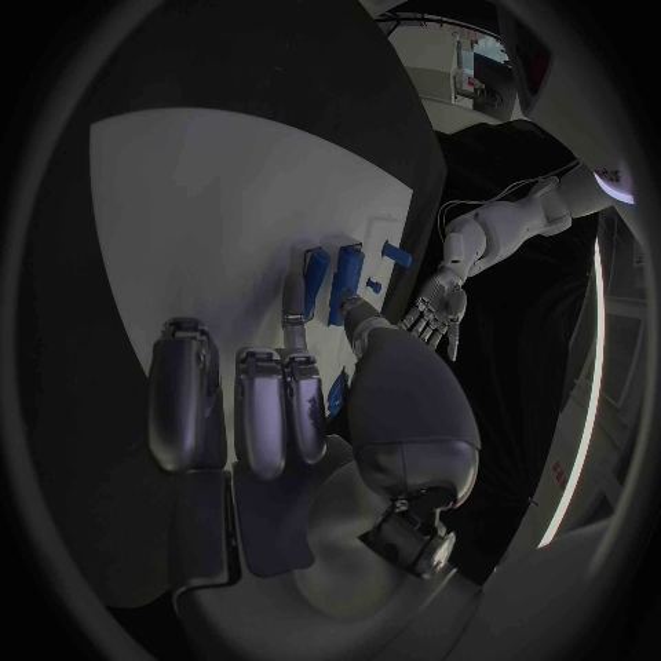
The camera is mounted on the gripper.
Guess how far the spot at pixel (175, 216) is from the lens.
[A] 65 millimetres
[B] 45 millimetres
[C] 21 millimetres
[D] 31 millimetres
A

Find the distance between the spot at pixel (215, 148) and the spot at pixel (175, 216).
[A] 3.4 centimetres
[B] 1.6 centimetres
A

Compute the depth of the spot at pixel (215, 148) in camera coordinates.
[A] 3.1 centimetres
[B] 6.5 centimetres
B

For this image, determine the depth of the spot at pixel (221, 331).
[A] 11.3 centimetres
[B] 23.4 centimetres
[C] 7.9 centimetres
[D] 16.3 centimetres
A

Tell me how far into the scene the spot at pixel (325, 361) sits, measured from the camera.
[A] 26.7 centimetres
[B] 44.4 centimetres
A

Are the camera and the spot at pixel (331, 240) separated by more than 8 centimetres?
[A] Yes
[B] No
A

